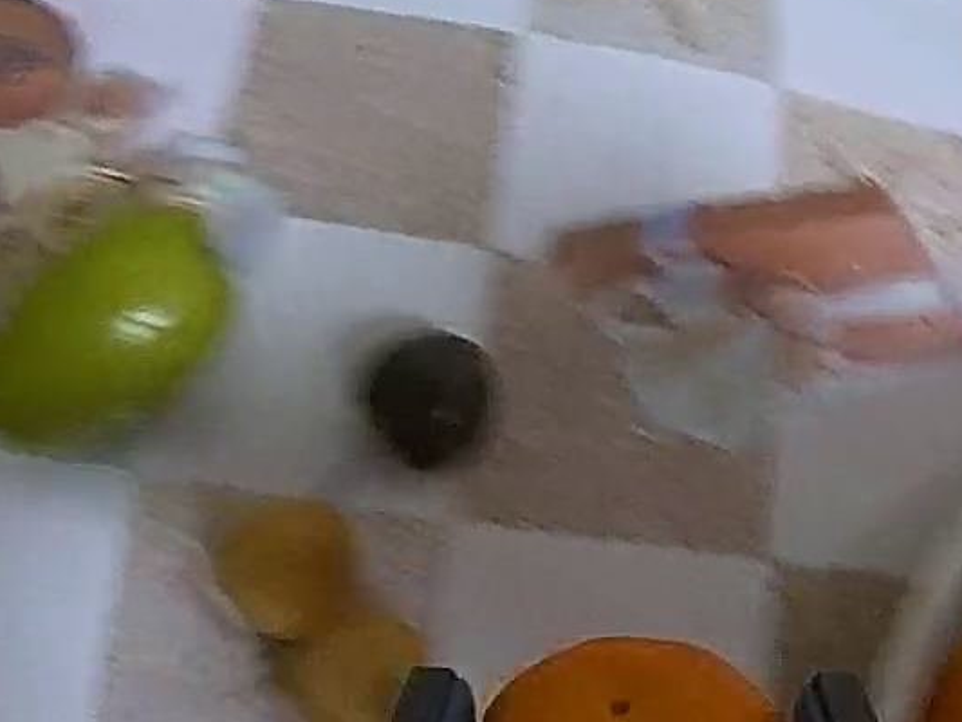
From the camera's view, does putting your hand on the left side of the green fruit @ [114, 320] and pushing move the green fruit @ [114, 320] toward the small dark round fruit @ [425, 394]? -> Yes.
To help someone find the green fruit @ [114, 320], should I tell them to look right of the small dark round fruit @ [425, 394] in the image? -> No.
